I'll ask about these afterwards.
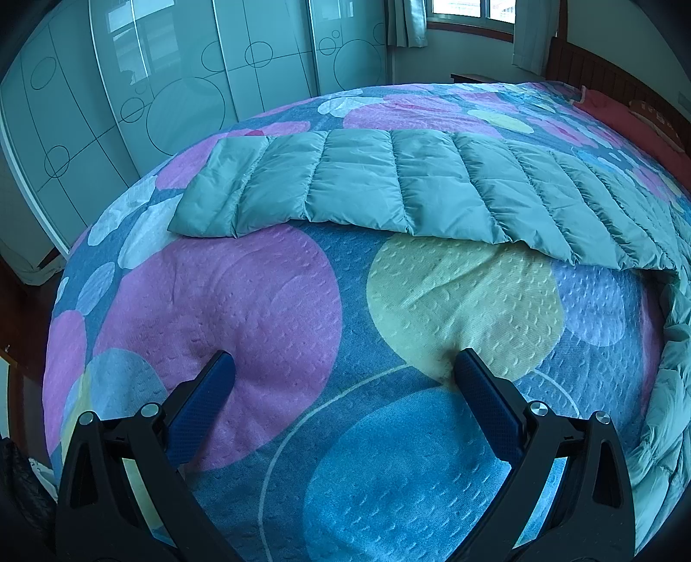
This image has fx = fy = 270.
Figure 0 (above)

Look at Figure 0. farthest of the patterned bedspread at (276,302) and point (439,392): The patterned bedspread at (276,302).
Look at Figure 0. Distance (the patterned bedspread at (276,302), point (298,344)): 0.024 m.
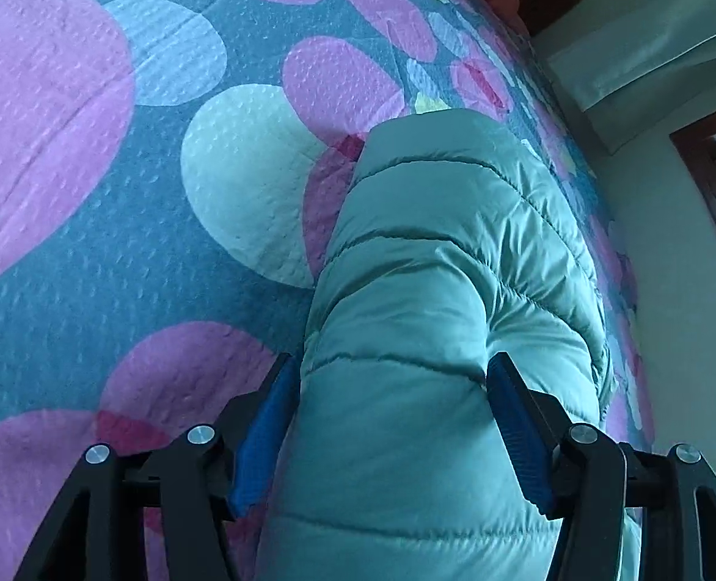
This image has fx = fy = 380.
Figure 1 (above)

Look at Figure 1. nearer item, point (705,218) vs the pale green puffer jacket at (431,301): The pale green puffer jacket at (431,301).
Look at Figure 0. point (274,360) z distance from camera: 0.103 m.
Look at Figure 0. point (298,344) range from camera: 0.107 m.
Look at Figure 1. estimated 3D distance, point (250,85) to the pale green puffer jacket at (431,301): 0.152 m.
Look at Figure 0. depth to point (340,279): 0.125 m.
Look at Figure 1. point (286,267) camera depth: 0.162 m.
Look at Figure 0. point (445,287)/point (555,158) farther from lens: Point (555,158).
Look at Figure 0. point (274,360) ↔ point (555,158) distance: 0.278 m.
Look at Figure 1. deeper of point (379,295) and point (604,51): Point (604,51).
